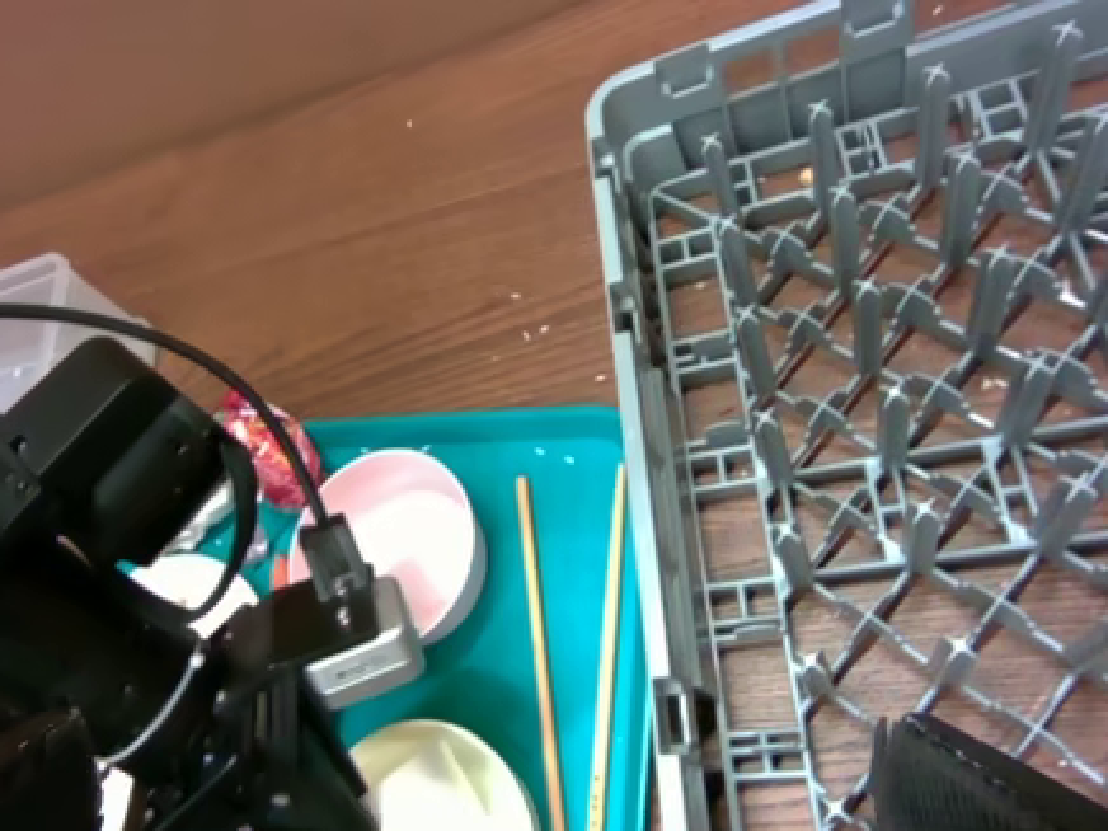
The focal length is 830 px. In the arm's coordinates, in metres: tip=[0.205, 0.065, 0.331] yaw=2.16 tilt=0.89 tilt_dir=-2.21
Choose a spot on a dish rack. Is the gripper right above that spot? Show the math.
Dish rack: pixel (954, 237)
Spot straight below the gripper: (766, 784)
Error right in the picture ~ 0.123 m
Error up in the picture ~ 0.254 m
Picture right, in the arm's axes = (cos(yaw), sin(yaw)) = (cos(2.16), sin(2.16)) = (-0.556, 0.831)
Picture up, in the arm's axes = (-sin(yaw), cos(yaw)) = (-0.831, -0.556)
Move = error right * picture right + error up * picture up = 0.123 * (-0.556, 0.831) + 0.254 * (-0.831, -0.556) = (-0.279, -0.039) m
Target = tip + move = (0.205, 0.065) + (-0.279, -0.039) = (-0.074, 0.026) m
Length of the move = sqrt((-0.279)**2 + (-0.039)**2) = 0.282 m
Lined up (within 0.02 m)? 0.282 >= 0.02, so no
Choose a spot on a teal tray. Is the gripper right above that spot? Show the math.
Teal tray: pixel (552, 443)
Spot straight below the gripper: (766, 784)
Error right in the picture ~ -0.102 m
Error up in the picture ~ 0.192 m
Picture right, in the arm's axes = (cos(yaw), sin(yaw)) = (cos(2.16), sin(2.16)) = (-0.556, 0.831)
Picture up, in the arm's axes = (-sin(yaw), cos(yaw)) = (-0.831, -0.556)
Move = error right * picture right + error up * picture up = -0.102 * (-0.556, 0.831) + 0.192 * (-0.831, -0.556) = (-0.103, -0.192) m
Target = tip + move = (0.205, 0.065) + (-0.103, -0.192) = (0.102, -0.127) m
Length of the move = sqrt((-0.103)**2 + (-0.192)**2) = 0.218 m
Lined up (within 0.02 m)? 0.218 >= 0.02, so no
